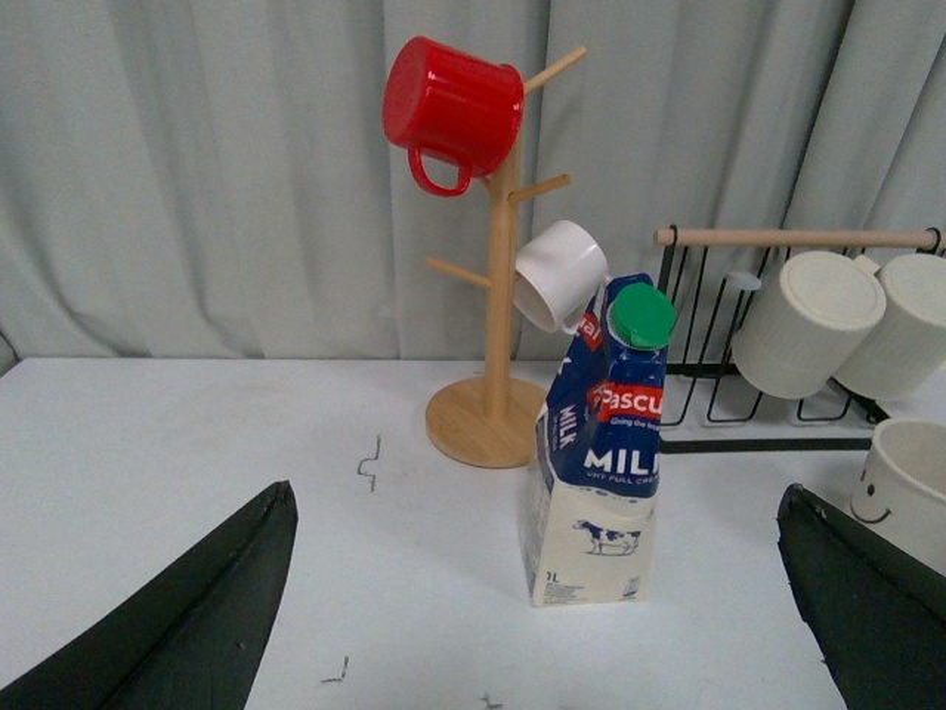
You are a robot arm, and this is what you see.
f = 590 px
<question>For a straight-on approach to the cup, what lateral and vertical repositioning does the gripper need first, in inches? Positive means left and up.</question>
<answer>(-10.1, -6.9)</answer>
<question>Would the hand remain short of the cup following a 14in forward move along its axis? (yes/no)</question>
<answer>No</answer>
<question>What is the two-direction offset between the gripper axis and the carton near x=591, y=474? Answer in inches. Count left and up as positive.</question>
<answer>(-2.1, -5.2)</answer>
